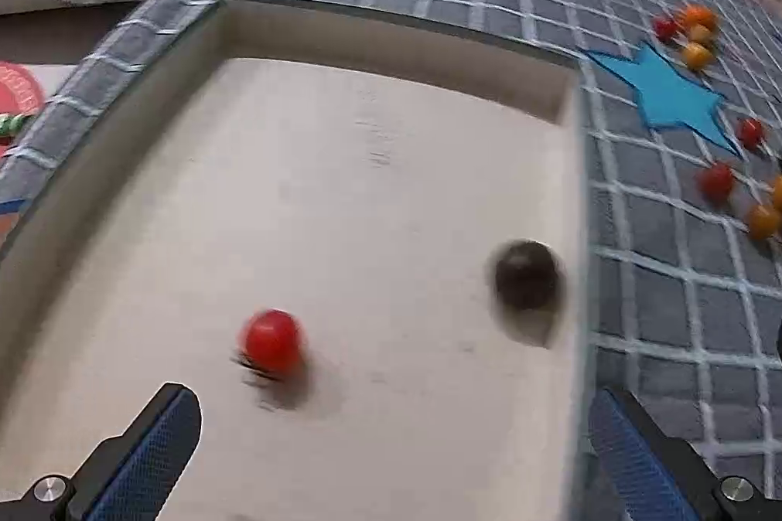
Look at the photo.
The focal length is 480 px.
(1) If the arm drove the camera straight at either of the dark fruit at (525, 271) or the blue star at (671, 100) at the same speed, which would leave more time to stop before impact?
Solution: The blue star.
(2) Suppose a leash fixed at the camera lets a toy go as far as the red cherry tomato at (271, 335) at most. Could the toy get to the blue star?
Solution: No.
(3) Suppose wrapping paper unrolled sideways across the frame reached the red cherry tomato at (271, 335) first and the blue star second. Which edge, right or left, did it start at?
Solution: Left.
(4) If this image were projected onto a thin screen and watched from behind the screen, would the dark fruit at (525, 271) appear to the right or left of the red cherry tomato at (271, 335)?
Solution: Left.
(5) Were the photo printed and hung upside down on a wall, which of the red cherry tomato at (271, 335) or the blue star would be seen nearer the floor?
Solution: The blue star.
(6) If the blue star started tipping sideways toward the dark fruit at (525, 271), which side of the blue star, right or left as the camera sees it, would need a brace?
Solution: Left.
